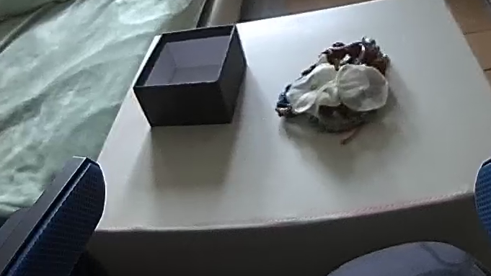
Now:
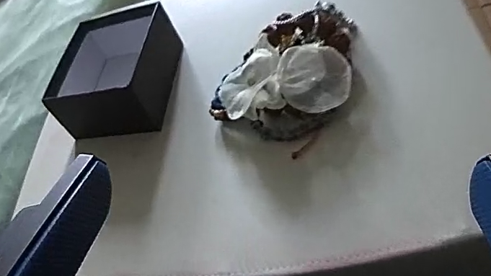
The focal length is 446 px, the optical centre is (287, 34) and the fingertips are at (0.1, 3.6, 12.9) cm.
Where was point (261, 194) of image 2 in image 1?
[317, 167]
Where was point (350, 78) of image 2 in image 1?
[387, 90]
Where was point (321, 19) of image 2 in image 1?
[366, 48]
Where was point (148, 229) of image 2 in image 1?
[224, 190]
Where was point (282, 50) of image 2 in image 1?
[337, 67]
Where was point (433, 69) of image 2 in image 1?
[448, 91]
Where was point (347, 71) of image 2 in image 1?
[385, 85]
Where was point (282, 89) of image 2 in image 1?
[339, 92]
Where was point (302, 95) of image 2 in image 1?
[352, 98]
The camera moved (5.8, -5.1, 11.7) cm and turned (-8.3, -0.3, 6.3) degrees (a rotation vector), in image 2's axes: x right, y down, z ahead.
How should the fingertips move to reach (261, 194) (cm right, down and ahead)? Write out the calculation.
Match in image 1: (317, 167)
Lens distortion: small
Without the rotation = (317, 167) rotated by (8.3, 0.3, -6.3) degrees = (329, 95)
Disparity in y = 95 - 194 = -99 px
Pixels from centre = 95 - 34 = 61 px
Depth = (focal length * move down - pixels from centre * move ahead) / disparity = (446 * (-5.1) - 61 * 11.7) / (-99) = (-2274.6 - 713.7) / (-99) = -2988.3 / (-99) = 30.2 cm
Right of the camera: about -1.9 cm
Down from the camera: about 11.3 cm
From the fingertips = (right, down, depth) - fingertips = (-1.9, 11.3, 30.2) - (0.1, 3.6, 12.9) = (-2.0, 7.7, 17.3) cm
Between the fingers? no
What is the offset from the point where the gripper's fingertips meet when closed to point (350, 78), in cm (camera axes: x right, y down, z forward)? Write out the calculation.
Match in image 1: (387, 90)
Lens distortion: small
Without the rotation = (387, 90) rotated by (8.3, 0.3, -6.3) degrees = (391, 14)
Disparity in y = 14 - 78 = -64 px
Pixels from centre = 14 - 34 = -20 px
Depth = (focal length * move down - pixels from centre * move ahead) / disparity = (446 * (-5.1) - (-20) * 11.7) / (-64) = (-2274.6 - (-234)) / (-64) = -2040.6 / (-64) = 31.9 cm
Right of the camera = (x - centre x) * depth / focal length = (350 - 287) * 31.9 / 446 = 4.5 cm
Down from the camera = (y - centre y) * depth / focal length = (78 - 34) * 31.9 / 446 = 3.1 cm
From the fingertips = (right, down, depth) - fingertips = (4.5, 3.1, 31.9) - (0.1, 3.6, 12.9) = (4.4, -0.5, 19.0) cm
Between the fingers? no
